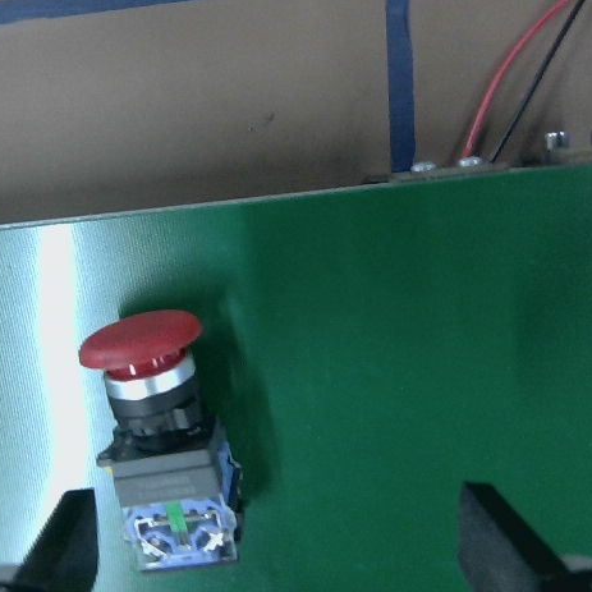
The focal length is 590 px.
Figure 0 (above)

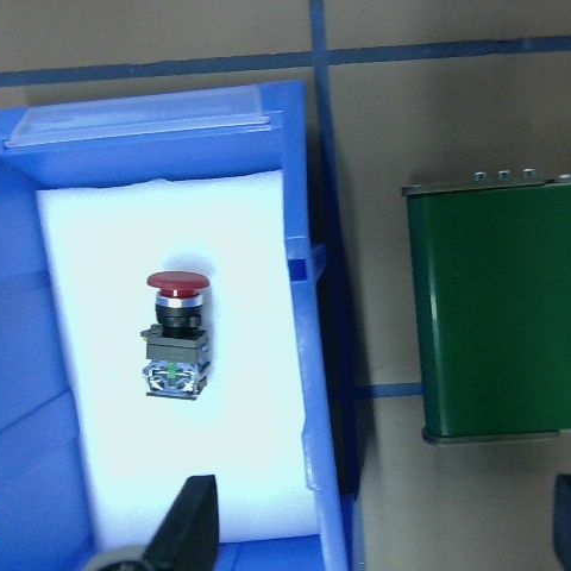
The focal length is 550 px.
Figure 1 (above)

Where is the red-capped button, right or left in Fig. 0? left
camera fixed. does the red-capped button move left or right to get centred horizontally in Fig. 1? right
